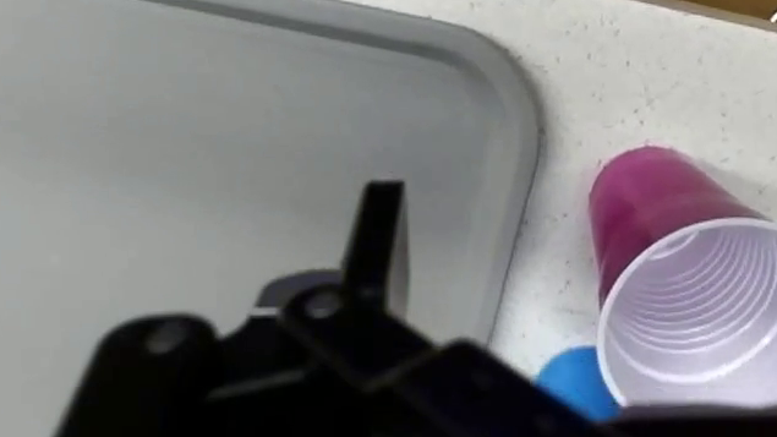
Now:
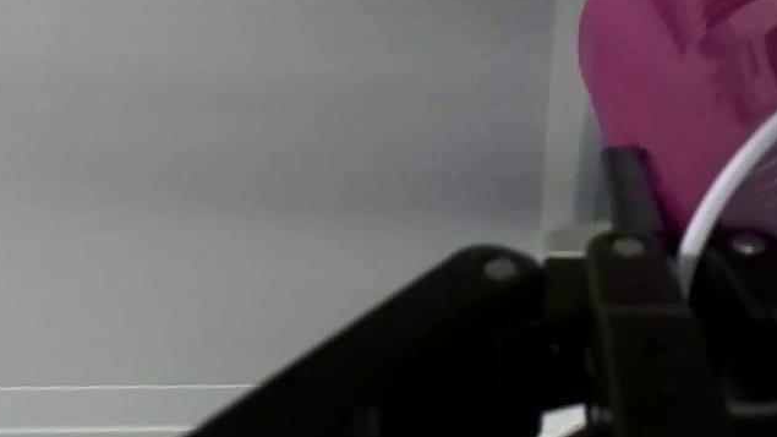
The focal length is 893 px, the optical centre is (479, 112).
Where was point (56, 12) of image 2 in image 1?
[80, 192]
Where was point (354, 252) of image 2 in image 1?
hidden
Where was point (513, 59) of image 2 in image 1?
[425, 280]
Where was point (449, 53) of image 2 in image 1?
hidden
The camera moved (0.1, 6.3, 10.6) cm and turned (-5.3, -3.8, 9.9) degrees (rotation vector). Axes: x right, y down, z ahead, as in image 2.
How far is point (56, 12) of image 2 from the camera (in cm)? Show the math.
In image 1: (80, 192)
Lens distortion: small
With the camera's turn undone = (80, 192) rotated by (5.3, 3.8, -9.9) degrees = (163, 169)
Disparity in y = 169 − 12 = 157 px
Pixels from centre = 169 − 112 = 57 px
Depth = (focal length × move down − pixels from centre × move ahead) / disparity = (893 × 6.3 − 57 × 10.6) / 157 = (5625.9 − 604.2) / 157 = 5021.7 / 157 = 32.0 cm
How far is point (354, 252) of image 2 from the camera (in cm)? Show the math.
In image 1: hidden, so can't triangulate
Estimated depth ≈ 36.7 cm
